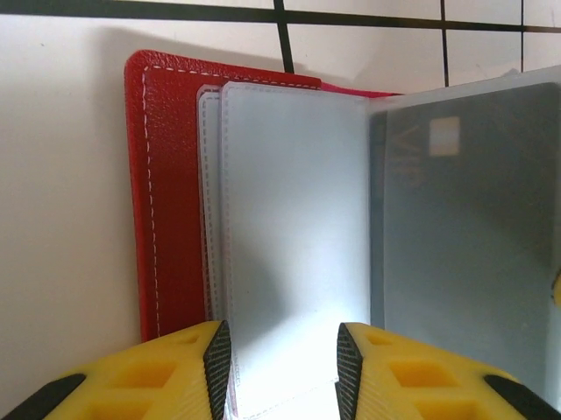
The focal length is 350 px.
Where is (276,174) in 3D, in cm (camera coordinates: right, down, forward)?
(-0.1, -1.0, 9.6)

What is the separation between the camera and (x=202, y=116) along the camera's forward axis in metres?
0.084

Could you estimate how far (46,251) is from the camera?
0.074m

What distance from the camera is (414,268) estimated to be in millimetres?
114

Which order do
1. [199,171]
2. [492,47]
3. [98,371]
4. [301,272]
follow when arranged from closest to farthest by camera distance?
[98,371]
[199,171]
[301,272]
[492,47]

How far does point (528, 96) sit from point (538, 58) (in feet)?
0.708

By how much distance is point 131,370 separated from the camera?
6.9 centimetres

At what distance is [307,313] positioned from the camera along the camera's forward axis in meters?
0.109

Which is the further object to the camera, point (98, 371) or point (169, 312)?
point (169, 312)

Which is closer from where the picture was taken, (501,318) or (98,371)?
(98,371)

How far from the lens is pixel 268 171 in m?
0.094

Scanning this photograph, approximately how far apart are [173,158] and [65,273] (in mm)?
35

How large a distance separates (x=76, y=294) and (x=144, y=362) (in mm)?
24

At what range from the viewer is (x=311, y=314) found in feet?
0.362

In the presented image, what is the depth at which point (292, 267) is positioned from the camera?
10.3cm

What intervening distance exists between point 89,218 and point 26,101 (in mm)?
27

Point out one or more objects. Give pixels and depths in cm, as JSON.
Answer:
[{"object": "greyish credit card", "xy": [465, 246], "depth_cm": 9.9}]

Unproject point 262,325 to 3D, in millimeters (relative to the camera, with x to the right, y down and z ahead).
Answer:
(-5, 33, 100)
